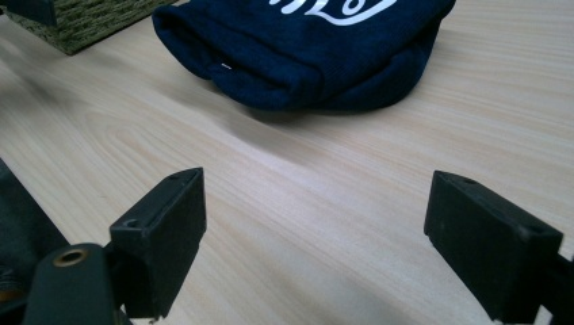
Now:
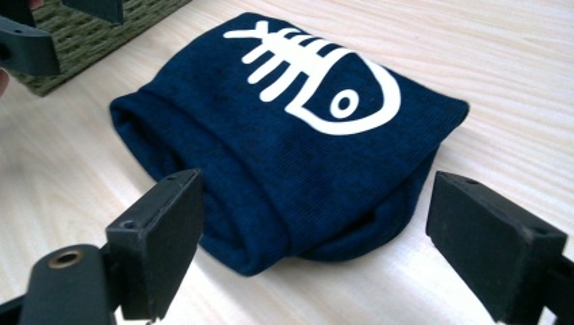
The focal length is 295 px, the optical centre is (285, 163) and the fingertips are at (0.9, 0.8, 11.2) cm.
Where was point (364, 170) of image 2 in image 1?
[378, 33]
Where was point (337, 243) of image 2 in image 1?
[362, 84]
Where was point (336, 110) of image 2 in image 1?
[347, 9]
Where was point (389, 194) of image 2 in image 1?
[401, 47]
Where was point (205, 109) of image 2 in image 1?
[235, 17]
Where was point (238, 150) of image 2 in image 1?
[268, 37]
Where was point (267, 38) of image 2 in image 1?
out of view
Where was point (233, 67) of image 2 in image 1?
out of view
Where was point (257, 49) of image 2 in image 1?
out of view
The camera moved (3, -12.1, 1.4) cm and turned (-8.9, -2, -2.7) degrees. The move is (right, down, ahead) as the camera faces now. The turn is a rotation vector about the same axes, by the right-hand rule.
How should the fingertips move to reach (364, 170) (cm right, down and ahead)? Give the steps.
Match in image 1: (378, 33)
Lens distortion: small
With the camera's turn undone = (378, 33) rotated by (8.9, 2, 2.7) degrees = (406, -23)
Disparity in y = -23 − 170 = -193 px
Pixels from centre = -23 − 163 = -186 px
Depth = (focal length × move down − pixels from centre × move ahead) ÷ disparity = (295 × (-12.1) − (-186) × 1.4) ÷ (-193) = (-3569.5 − (-260.4)) ÷ (-193) = -3309.1 ÷ (-193) = 17.1 cm
Right of the camera = (x − centre x) × depth ÷ focal length = (364 − 285) × 17.1 ÷ 295 = 4.6 cm
Down from the camera = (y − centre y) × depth ÷ focal length = (170 − 163) × 17.1 ÷ 295 = 0.4 cm
From the fingertips = (right, down, depth) − fingertips = (4.6, 0.4, 17.1) − (0.9, 0.8, 11.2) = (3.7, -0.4, 5.9) cm
Between the fingers? no
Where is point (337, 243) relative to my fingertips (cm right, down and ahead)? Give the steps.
Match in image 1: (362, 84)
Lens distortion: small
With the camera's turn undone = (362, 84) rotated by (8.9, 2, 2.7) degrees = (383, 36)
Disparity in y = 36 − 243 = -207 px
Pixels from centre = 36 − 163 = -127 px
Depth = (focal length × move down − pixels from centre × move ahead) ÷ disparity = (295 × (-12.1) − (-127) × 1.4) ÷ (-207) = (-3569.5 − (-177.8)) ÷ (-207) = -3391.7 ÷ (-207) = 16.4 cm
Right of the camera = (x − centre x) × depth ÷ focal length = (337 − 285) × 16.4 ÷ 295 = 2.9 cm
Down from the camera = (y − centre y) × depth ÷ focal length = (243 − 163) × 16.4 ÷ 295 = 4.4 cm
From the fingertips = (right, down, depth) − fingertips = (2.9, 4.4, 16.4) − (0.9, 0.8, 11.2) = (2.0, 3.6, 5.2) cm
Between the fingers? no
